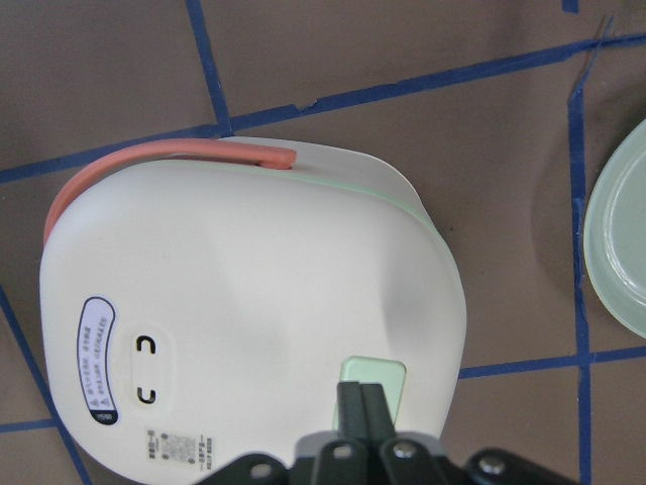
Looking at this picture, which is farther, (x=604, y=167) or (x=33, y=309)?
(x=33, y=309)

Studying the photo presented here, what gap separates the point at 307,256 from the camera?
0.586ft

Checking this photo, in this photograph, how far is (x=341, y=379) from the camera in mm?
187

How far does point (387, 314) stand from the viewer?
181 mm

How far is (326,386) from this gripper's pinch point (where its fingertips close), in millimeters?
32

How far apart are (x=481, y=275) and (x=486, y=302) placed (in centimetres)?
2.4

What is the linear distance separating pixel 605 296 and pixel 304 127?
9.80 inches

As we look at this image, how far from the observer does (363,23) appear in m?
0.31

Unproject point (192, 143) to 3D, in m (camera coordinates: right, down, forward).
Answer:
(-0.061, -0.042, 0.207)

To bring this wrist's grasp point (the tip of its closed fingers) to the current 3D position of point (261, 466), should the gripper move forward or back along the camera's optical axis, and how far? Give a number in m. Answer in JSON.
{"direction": "back", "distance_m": 0.056}

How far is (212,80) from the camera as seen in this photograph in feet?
1.09

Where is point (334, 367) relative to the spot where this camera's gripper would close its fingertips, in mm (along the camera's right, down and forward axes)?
(-9, -9, 27)

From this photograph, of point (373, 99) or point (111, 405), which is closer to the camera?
point (111, 405)

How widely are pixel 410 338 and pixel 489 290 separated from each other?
0.21m

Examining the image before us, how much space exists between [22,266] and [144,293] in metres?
0.29

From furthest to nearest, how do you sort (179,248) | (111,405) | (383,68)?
1. (383,68)
2. (111,405)
3. (179,248)

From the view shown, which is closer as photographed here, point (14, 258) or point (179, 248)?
point (179, 248)

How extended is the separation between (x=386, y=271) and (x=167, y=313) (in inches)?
3.49

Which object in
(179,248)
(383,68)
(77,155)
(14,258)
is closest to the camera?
(179,248)

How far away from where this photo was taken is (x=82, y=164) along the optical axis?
1.185 ft

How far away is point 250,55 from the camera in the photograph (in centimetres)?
32.4

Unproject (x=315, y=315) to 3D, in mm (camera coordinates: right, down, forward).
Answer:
(-5, 30, 182)

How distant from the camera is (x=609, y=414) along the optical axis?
0.40 meters

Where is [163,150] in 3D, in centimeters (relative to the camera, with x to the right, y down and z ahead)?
(-7.3, -3.9, 20.6)

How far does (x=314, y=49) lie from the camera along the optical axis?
31.9cm

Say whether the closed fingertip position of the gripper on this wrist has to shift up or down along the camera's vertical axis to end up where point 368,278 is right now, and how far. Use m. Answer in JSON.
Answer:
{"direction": "up", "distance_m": 0.045}

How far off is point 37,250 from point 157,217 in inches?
10.94
